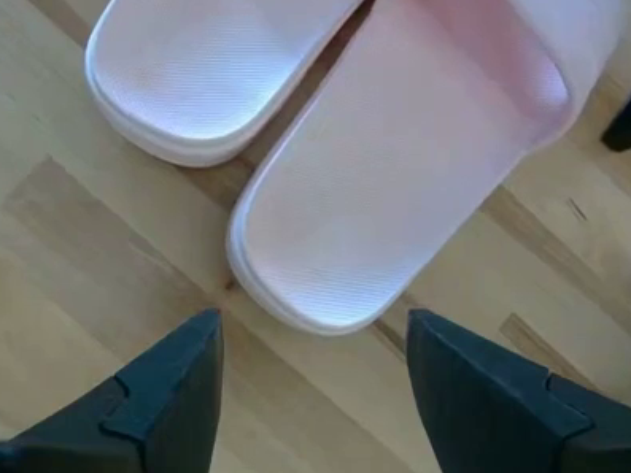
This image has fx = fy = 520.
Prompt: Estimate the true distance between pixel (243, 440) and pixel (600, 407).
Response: 177 millimetres

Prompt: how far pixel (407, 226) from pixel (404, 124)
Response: 43 millimetres

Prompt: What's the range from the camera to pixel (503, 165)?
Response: 229 millimetres

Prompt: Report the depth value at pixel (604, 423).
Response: 65 millimetres

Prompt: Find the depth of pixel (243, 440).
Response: 219 millimetres

